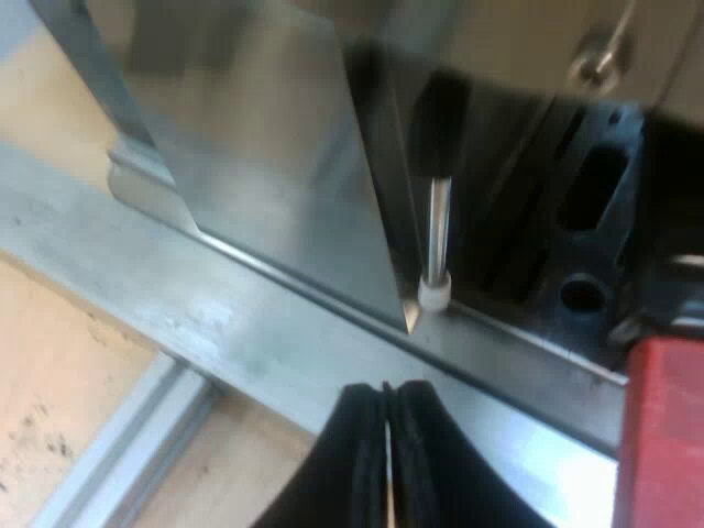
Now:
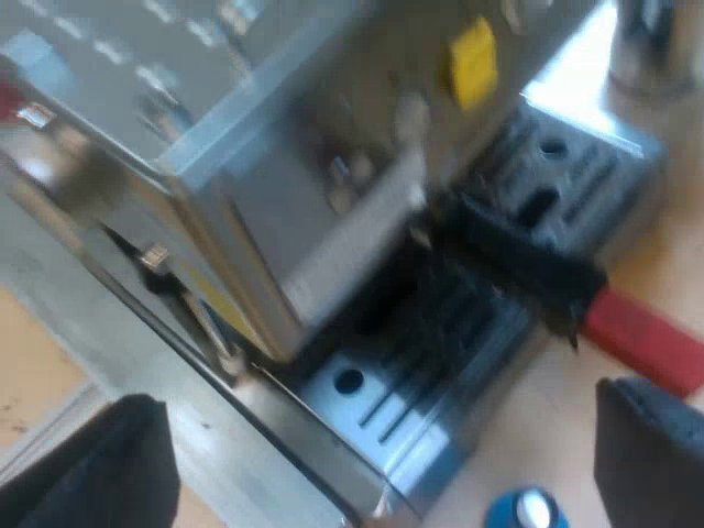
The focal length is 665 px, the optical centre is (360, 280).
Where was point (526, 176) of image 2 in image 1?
out of view
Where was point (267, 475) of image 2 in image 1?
[508, 450]
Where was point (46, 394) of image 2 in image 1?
[90, 394]
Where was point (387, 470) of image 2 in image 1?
hidden
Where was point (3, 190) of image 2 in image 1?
out of view
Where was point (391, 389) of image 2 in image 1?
hidden
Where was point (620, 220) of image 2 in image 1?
out of view
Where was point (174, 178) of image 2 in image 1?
out of view
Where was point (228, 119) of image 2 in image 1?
out of view
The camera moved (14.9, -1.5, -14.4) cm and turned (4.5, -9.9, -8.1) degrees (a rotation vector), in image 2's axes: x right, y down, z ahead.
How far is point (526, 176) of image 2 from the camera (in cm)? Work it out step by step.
Same point in image 1: out of view, so can't triangulate
Depth by eye ≈ 46.1 cm
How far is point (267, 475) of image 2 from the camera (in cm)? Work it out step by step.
Same point in image 1: (508, 450)
Lens distortion: small
Corrected for the turn = (508, 450) rotated by (-4.5, 9.9, 8.1) degrees = (608, 547)
Shift in x = 608 - 267 = 341 px
Pixels from centre = 608 - 360 = 248 px
Depth = (focal length × move right - pixels from centre × move ahead) / shift = (665 × 14.9 - 248 × (-14.4)) / 341 = (9908.5 - (-3571.2)) / 341 = 13479.7 / 341 = 39.5 cm
